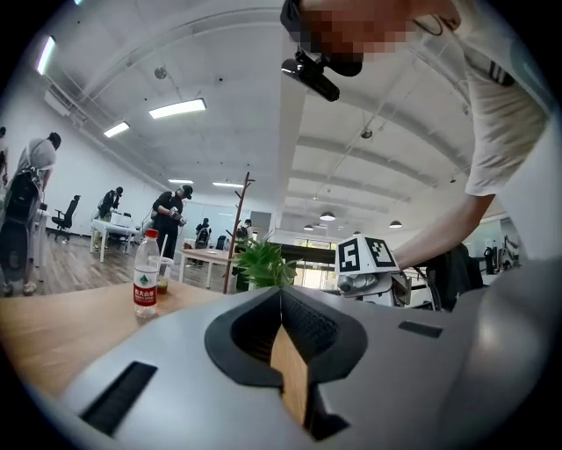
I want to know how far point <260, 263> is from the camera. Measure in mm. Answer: Estimated at 400 mm.
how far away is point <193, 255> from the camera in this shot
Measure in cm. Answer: Around 150.0 cm.
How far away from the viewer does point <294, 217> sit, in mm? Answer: Roughly 7001 mm.
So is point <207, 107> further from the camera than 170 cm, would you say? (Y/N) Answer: Y.
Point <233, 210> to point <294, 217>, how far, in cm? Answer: Roughly 314.7 cm.
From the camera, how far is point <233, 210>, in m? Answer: About 5.805 m from the camera.
